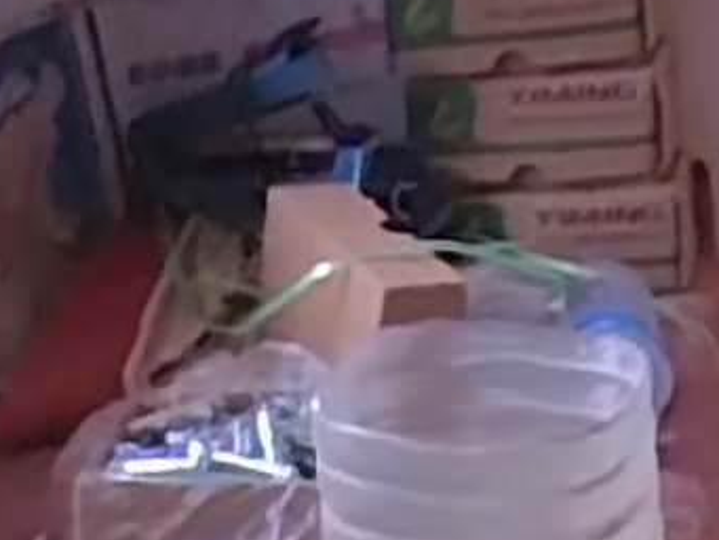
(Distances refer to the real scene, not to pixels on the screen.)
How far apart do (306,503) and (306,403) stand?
0.15 metres

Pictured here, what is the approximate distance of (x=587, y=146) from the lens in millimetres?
1157

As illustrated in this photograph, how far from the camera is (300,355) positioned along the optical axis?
0.91 meters

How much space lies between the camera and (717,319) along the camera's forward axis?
1.14 metres

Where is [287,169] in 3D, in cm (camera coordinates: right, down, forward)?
(-5.2, -7.3, 119.4)

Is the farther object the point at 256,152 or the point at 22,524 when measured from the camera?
the point at 256,152

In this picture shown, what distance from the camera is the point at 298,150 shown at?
1.18 m

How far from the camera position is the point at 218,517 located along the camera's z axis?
0.76 m

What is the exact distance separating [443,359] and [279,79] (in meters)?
0.36

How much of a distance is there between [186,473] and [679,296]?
464 mm

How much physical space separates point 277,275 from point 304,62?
15.9 cm

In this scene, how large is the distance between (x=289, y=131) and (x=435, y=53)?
11.8 centimetres

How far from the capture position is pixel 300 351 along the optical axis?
91.3 centimetres

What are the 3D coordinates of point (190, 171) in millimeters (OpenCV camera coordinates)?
(-124, -72, 1197)

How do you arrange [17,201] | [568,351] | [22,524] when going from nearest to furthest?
[568,351], [22,524], [17,201]

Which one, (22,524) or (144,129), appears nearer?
(22,524)

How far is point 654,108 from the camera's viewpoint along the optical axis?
3.755 ft

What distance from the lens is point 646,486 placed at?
0.74 m

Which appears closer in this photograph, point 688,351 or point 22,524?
point 22,524

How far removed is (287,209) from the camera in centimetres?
100.6

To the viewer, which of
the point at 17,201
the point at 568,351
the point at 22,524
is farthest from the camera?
the point at 17,201

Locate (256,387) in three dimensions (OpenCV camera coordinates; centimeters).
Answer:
(-5.9, 6.7, 93.4)
